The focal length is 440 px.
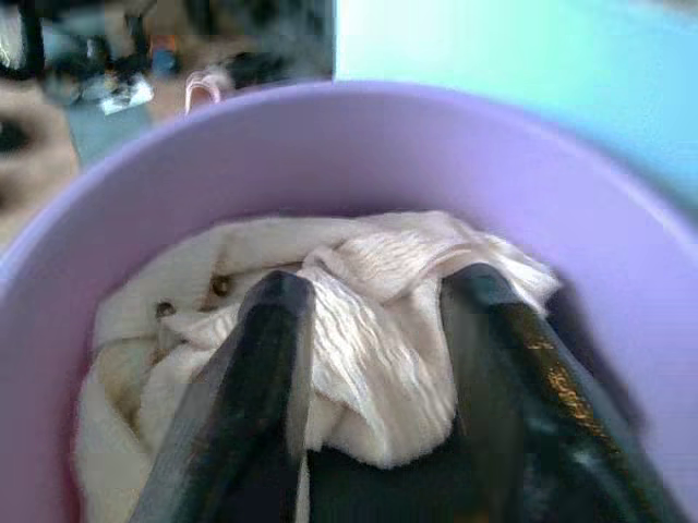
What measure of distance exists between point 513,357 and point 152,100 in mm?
1095

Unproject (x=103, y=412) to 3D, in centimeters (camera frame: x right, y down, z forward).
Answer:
(-10.2, 6.5, 18.3)

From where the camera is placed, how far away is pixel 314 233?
24.1 cm

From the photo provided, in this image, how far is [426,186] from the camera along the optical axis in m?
0.265

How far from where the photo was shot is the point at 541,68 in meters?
0.232

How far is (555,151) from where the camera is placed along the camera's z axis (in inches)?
8.65

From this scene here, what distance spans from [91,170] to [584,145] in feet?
0.775

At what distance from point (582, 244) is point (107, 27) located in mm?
1303

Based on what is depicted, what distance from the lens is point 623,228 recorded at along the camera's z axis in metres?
0.206

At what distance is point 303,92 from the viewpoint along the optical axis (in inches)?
9.41

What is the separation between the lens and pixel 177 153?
0.229 meters

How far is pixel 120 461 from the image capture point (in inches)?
6.78

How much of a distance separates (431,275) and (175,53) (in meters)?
1.104

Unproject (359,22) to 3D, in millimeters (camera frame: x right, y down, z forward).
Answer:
(8, -151, 280)

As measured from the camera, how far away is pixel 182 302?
224mm

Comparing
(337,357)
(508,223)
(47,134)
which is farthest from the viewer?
(47,134)

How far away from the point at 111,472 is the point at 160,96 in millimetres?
998

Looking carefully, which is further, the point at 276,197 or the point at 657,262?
the point at 276,197

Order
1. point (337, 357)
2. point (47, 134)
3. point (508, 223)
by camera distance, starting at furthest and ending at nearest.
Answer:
point (47, 134), point (508, 223), point (337, 357)

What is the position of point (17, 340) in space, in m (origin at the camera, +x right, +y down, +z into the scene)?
(-0.132, 0.033, 0.176)

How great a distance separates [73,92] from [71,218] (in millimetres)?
1000

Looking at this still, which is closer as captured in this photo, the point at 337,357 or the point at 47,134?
the point at 337,357

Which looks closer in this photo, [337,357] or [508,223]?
[337,357]
